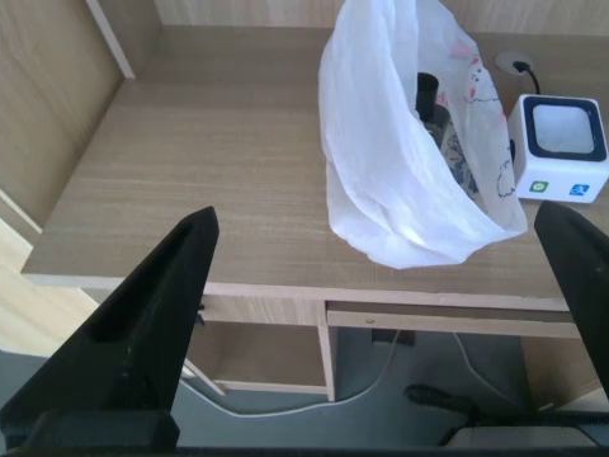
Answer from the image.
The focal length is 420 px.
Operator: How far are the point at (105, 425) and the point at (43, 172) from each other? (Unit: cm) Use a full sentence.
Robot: From the point at (105, 425) to the point at (43, 172) it is 55.4 centimetres.
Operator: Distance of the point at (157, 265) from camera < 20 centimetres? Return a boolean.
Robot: True
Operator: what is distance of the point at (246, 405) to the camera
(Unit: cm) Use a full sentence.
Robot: The point at (246, 405) lies at roughly 103.7 centimetres from the camera.
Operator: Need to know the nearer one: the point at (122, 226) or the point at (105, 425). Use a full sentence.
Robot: Measured from the camera, the closer of the point at (122, 226) and the point at (105, 425) is the point at (105, 425).
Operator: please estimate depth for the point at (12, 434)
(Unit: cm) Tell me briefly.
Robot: The scene depth at the point at (12, 434) is 7.0 centimetres.
